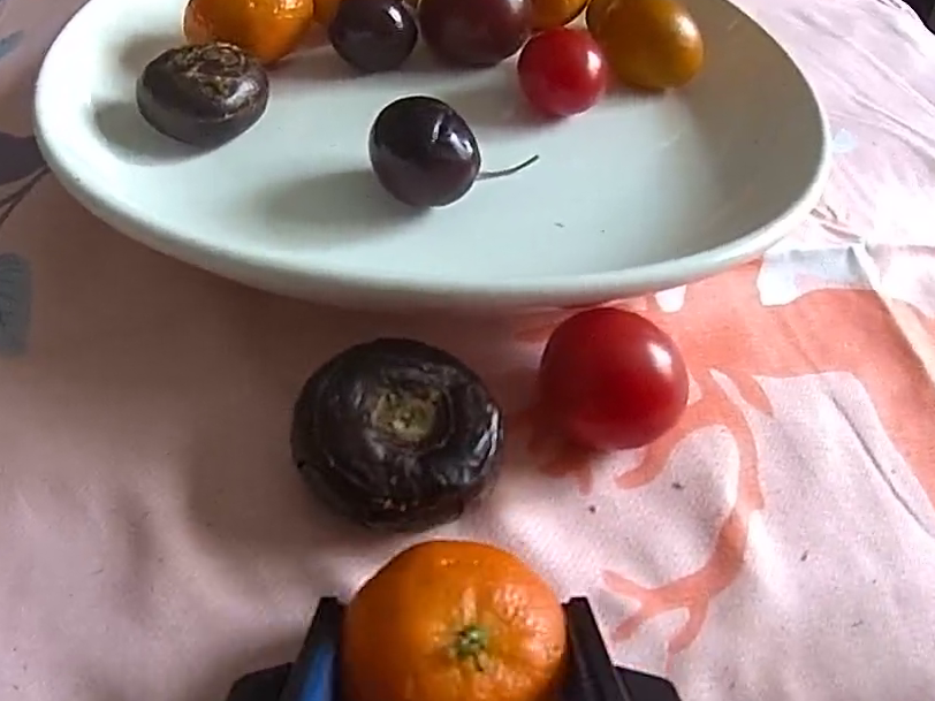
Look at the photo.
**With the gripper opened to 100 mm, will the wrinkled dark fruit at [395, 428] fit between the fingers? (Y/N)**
Y

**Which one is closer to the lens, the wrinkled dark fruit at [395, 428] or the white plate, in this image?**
Going with the wrinkled dark fruit.

